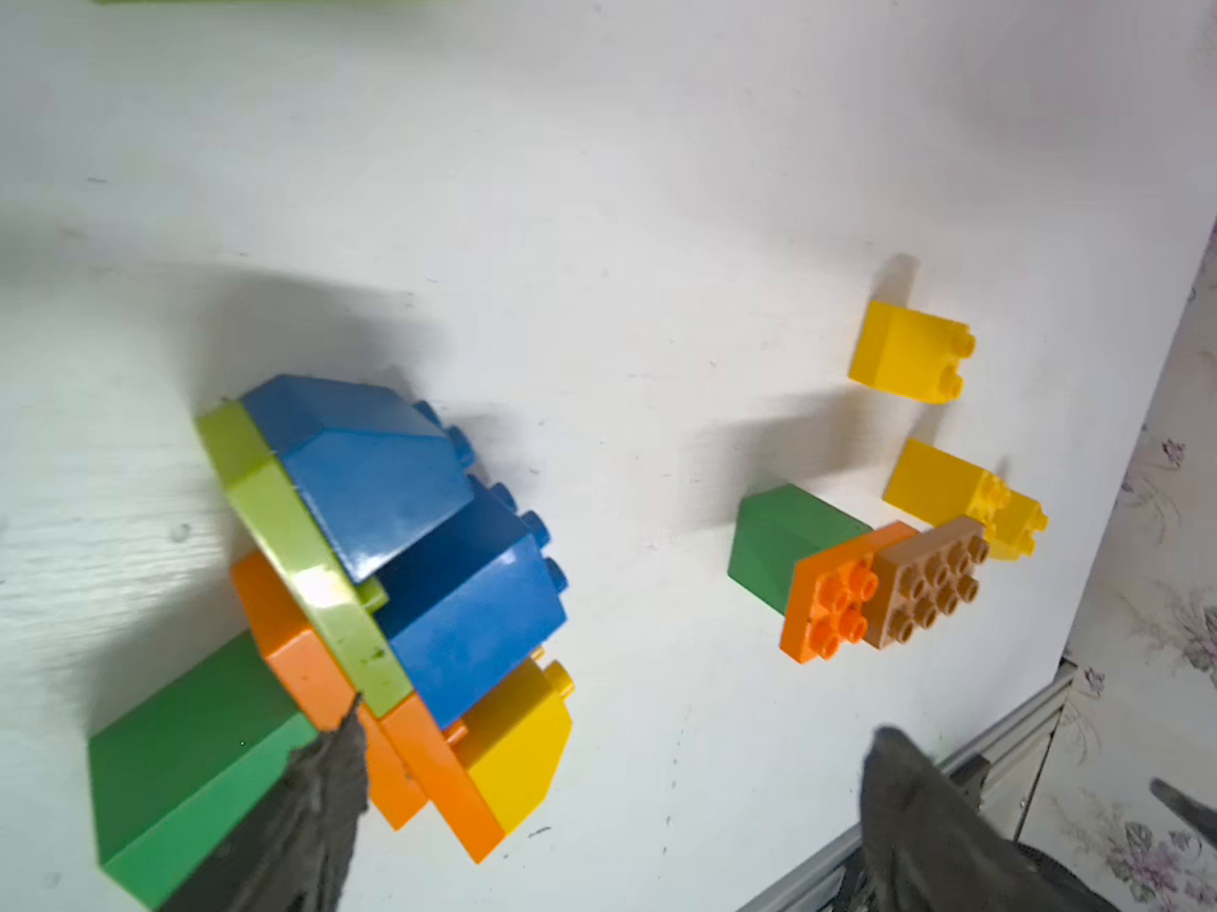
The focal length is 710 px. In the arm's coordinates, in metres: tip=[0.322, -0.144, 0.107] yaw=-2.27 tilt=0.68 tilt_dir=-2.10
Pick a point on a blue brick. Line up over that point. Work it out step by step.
Blue brick: pixel (370, 457)
Going straight down, the gripper lands at: (409, 534)
Gap right in the picture: about -0.005 m
Gap up in the picture: about 0.019 m
Picture right, in the arm's axes = (cos(yaw), sin(yaw)) = (cos(-2.27), sin(-2.27)) = (-0.644, -0.765)
Picture up, in the arm's axes = (-sin(yaw), cos(yaw)) = (0.765, -0.644)
Move = gap right * picture right + gap up * picture up = -0.005 * (-0.644, -0.765) + 0.019 * (0.765, -0.644) = (0.018, -0.008) m
Target = tip + move = (0.322, -0.144) + (0.018, -0.008) = (0.340, -0.152) m
Length of the move = sqrt(0.018^2 + (-0.008)^2) = 0.01970 m
Lined up to begin with (within 0.02 m)? 0.01970 < 0.02, so yes
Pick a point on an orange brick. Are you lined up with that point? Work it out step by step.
Orange brick: pixel (832, 579)
Going straight down, the gripper lands at: (409, 534)
Gap right in the picture: about 0.133 m
Gap up in the picture: about -0.062 m
Picture right, in the arm's axes = (cos(yaw), sin(yaw)) = (cos(-2.27), sin(-2.27)) = (-0.644, -0.765)
Picture up, in the arm's axes = (-sin(yaw), cos(yaw)) = (0.765, -0.644)
Move = gap right * picture right + gap up * picture up = 0.133 * (-0.644, -0.765) + (-0.062) * (0.765, -0.644) = (-0.133, -0.062) m
Target = tip + move = (0.322, -0.144) + (-0.133, -0.062) = (0.189, -0.206) m
Length of the move = sqrt((-0.133)^2 + (-0.062)^2) = 0.147 m
Lined up (within 0.02 m)? 0.147 >= 0.02, so no
